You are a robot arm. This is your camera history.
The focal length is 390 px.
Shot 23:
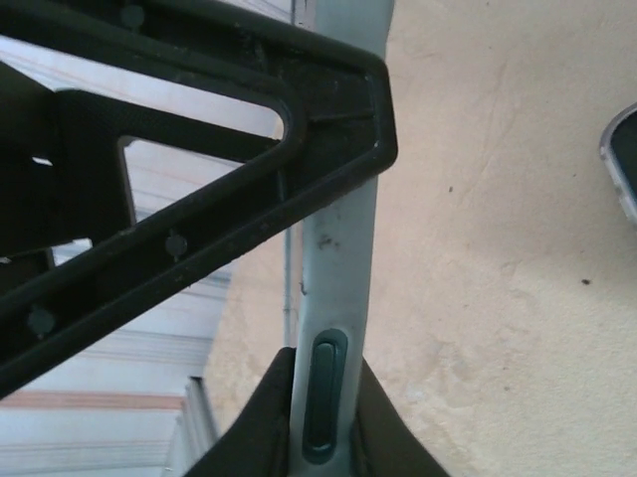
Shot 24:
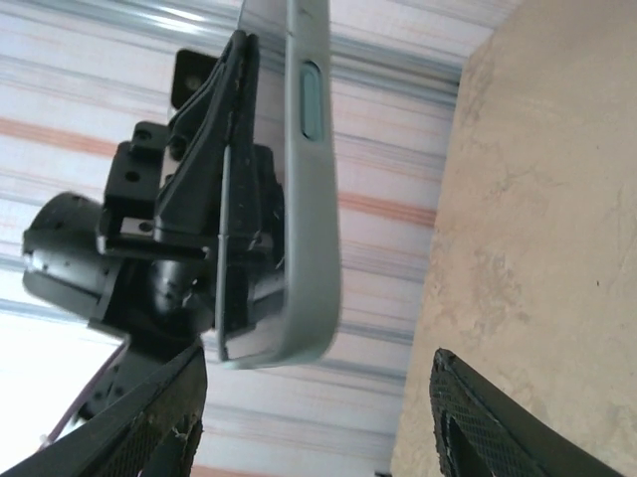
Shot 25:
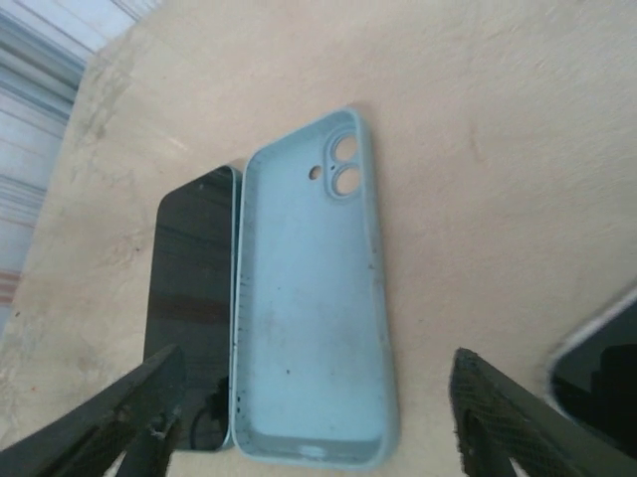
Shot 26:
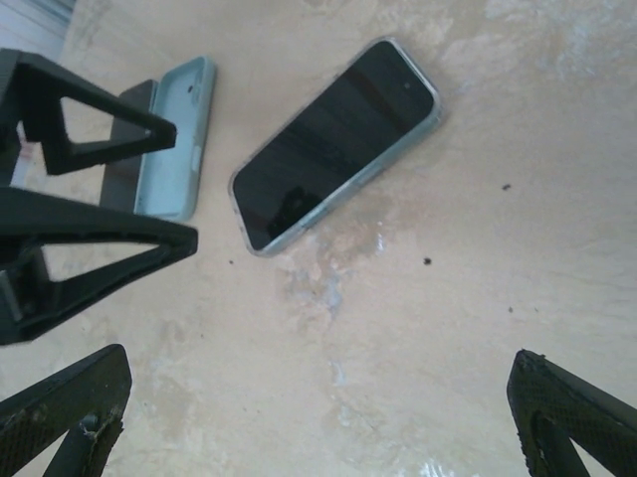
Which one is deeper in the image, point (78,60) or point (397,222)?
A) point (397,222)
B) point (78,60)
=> B
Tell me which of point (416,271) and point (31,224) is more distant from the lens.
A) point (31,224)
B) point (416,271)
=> B
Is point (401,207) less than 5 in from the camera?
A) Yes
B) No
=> B
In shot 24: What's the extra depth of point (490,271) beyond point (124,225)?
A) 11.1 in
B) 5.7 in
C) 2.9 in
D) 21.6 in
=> A
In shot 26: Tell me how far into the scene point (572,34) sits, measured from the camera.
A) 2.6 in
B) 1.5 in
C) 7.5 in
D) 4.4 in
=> C
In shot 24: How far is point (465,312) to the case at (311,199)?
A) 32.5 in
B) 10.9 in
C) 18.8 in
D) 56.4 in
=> C
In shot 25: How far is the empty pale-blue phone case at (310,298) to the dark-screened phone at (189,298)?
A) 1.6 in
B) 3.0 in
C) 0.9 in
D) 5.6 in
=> B
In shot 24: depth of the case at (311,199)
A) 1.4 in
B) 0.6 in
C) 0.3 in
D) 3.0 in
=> D
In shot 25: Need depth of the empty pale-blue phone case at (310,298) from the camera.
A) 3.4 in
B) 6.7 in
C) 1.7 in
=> B
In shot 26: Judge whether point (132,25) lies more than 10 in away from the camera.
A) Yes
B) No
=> A
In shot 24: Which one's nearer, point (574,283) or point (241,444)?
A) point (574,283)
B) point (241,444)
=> A
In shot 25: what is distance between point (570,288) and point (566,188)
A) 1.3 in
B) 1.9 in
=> A
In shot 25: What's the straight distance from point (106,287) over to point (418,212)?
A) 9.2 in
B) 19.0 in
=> A
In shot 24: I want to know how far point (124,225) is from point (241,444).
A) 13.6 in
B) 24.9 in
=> B
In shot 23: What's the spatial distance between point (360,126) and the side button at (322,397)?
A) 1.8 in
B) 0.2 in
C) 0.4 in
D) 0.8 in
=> A
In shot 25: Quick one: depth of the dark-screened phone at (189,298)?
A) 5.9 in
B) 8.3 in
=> B
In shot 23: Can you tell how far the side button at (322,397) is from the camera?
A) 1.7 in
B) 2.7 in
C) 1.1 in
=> B
